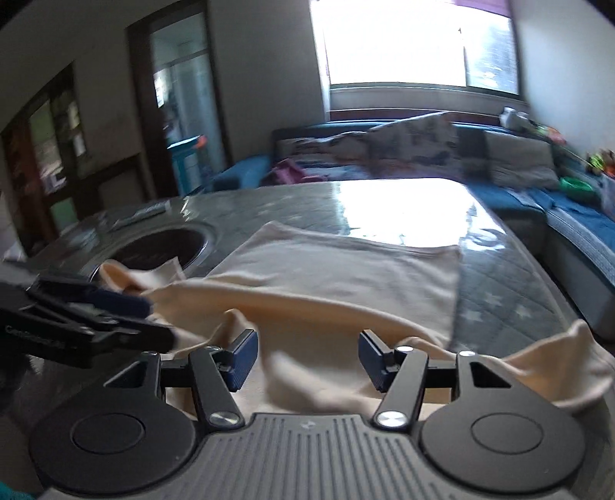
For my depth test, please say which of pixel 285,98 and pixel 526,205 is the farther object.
Pixel 285,98
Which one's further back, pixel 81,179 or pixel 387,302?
Pixel 81,179
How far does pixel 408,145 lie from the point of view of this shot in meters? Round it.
~1.7 m
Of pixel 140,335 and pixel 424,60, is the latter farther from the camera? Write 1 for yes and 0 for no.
1
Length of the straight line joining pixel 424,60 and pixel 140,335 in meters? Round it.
~3.0 m
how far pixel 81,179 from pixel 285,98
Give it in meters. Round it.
~2.2 m
